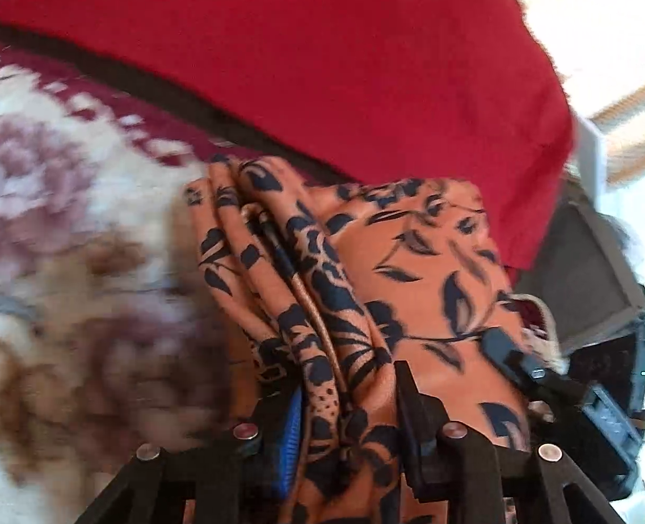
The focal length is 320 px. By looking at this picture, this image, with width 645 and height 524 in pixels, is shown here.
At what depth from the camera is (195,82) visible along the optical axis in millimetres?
307

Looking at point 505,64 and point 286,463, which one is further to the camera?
point 505,64

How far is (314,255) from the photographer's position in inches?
4.35

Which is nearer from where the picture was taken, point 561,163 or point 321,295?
point 321,295

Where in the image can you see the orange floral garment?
[416,267]

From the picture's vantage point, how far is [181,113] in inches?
12.78

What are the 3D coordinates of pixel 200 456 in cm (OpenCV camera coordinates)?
(-3.1, 4.6, 6.4)

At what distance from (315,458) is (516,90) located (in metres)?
0.654

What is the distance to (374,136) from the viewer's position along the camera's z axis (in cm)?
41.9

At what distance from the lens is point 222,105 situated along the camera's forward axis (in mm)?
333

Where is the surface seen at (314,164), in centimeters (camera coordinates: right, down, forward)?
(-1.2, -12.6, 40.7)

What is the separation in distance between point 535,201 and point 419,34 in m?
0.427

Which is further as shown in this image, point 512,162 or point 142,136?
point 512,162

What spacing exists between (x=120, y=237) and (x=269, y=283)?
5.47 inches

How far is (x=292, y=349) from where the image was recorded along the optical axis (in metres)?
0.101

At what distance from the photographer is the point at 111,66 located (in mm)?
255

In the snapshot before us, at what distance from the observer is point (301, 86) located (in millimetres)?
358
